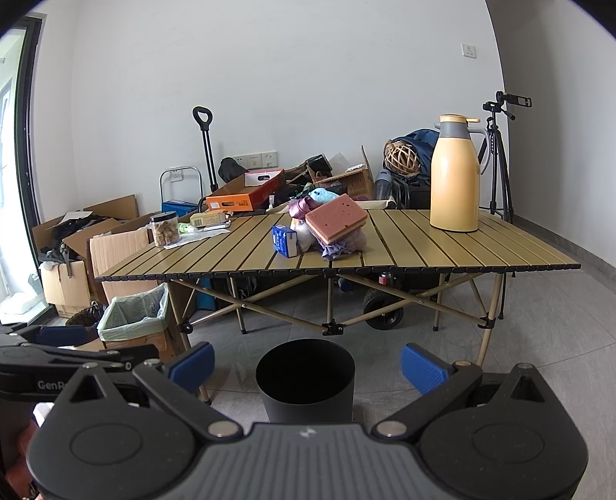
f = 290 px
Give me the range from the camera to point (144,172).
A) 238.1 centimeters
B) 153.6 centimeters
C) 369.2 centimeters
B
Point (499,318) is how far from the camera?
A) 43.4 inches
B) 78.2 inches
A
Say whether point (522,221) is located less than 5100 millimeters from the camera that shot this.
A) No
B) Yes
B
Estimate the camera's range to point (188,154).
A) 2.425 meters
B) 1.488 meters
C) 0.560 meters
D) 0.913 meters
B
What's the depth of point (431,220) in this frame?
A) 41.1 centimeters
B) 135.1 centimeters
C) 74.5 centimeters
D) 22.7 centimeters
C
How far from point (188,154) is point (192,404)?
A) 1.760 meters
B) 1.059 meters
A
